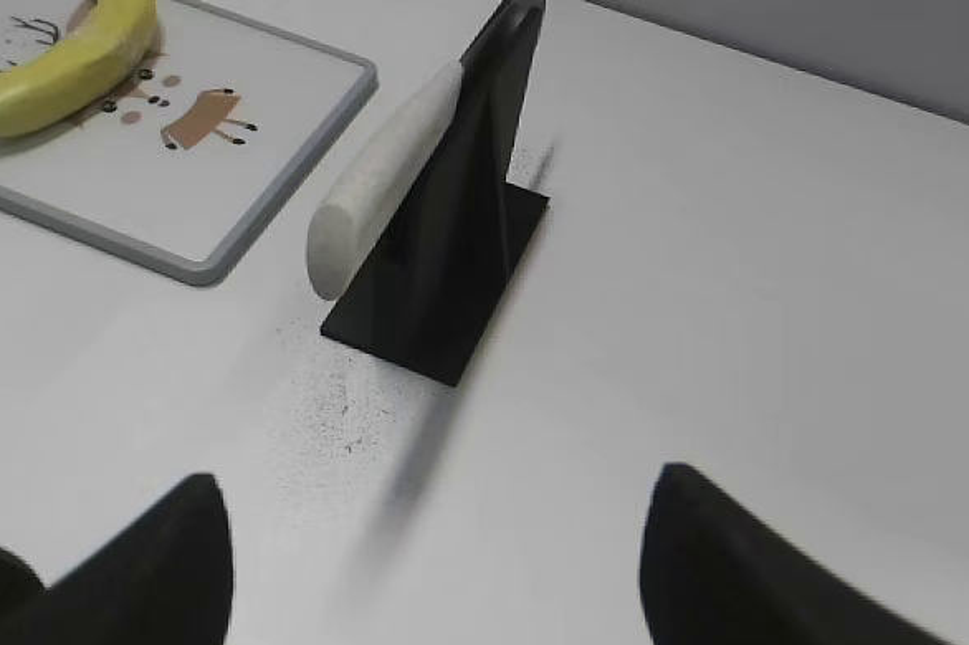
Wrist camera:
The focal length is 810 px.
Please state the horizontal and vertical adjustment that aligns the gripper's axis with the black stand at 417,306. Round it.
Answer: 1cm to the left; 7cm down.
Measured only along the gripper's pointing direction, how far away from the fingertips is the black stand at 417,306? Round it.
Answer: About 28cm.
